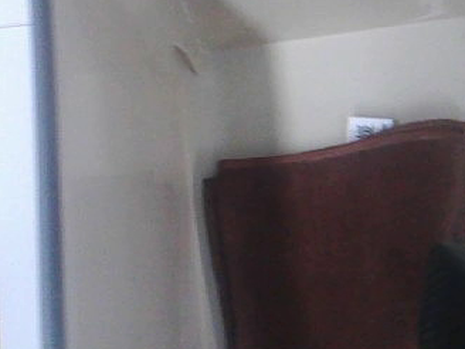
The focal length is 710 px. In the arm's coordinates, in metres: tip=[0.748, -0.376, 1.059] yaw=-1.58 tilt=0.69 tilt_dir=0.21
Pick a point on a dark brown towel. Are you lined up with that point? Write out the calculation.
Dark brown towel: at (325, 236)
Going straight down, the gripper lands at: (281, 326)
Gap right in the image ≈ 0.027 m
Gap up in the image ≈ 0.049 m
Image right, in the arm's axes = (cos(yaw), sin(yaw)) = (cos(-1.58), sin(-1.58)) = (-0.009, -1.000)
Image up, in the arm's axes = (-sin(yaw), cos(yaw)) = (1.000, -0.009)
Move = gap right * image right + gap up * image up = 0.027 * (-0.009, -1.000) + 0.049 * (1.000, -0.009) = (0.049, -0.027) m
New position = tip + move = (0.748, -0.376) + (0.049, -0.027) = (0.797, -0.403) m
Length of the move = sqrt(0.049^2 + (-0.027)^2) = 0.056 m
Lined up (within 0.02 m)? 0.056 >= 0.02, so no
